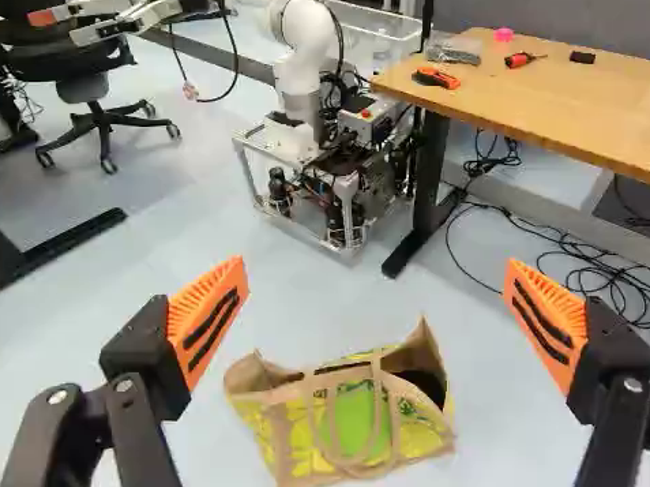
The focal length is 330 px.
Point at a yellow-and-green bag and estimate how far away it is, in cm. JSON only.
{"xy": [360, 420], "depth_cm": 75.2}
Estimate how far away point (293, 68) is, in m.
0.920
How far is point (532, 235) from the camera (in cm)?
137.4
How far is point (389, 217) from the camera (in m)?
1.431
